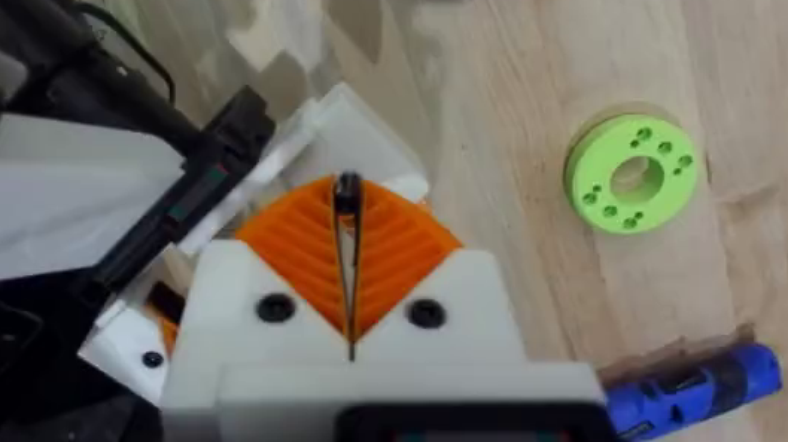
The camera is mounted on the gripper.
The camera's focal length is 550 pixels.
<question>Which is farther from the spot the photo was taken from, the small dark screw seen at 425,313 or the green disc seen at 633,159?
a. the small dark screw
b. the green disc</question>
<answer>b. the green disc</answer>
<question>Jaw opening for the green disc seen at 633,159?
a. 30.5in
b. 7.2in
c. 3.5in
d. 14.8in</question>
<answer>c. 3.5in</answer>
